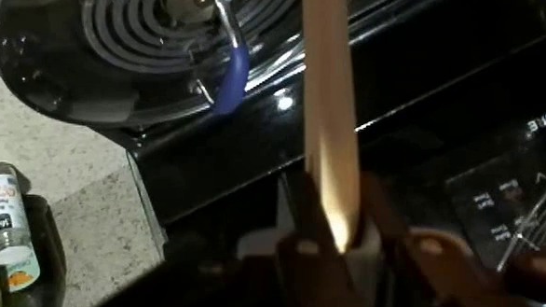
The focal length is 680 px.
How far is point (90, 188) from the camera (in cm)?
86.3
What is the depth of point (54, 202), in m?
0.87
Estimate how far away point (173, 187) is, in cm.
69.3
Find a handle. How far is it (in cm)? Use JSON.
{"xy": [327, 39], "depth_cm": 16.1}
